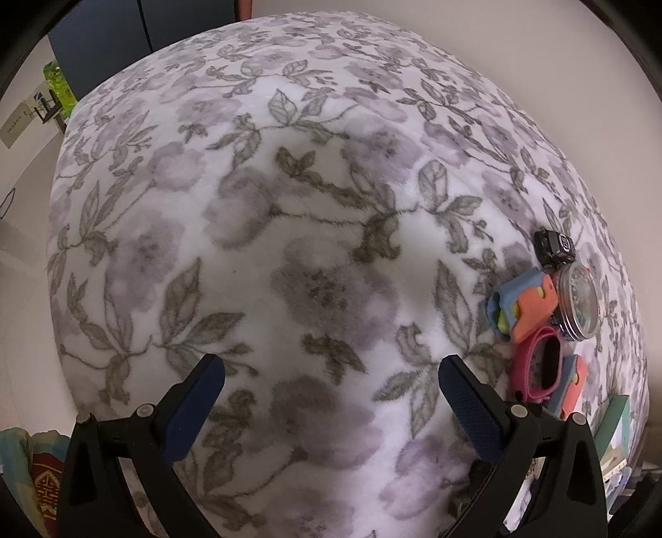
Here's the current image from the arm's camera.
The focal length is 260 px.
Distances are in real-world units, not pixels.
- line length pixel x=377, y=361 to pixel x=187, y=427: 4.0 inches.
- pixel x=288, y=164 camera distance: 6.5 inches.
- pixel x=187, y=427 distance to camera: 2.7 inches.
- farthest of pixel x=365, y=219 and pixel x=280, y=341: Pixel x=365, y=219.
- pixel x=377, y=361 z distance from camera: 5.4 inches.
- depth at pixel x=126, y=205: 5.7 inches.
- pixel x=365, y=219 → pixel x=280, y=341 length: 3.6 inches.
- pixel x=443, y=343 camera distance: 5.6 inches.
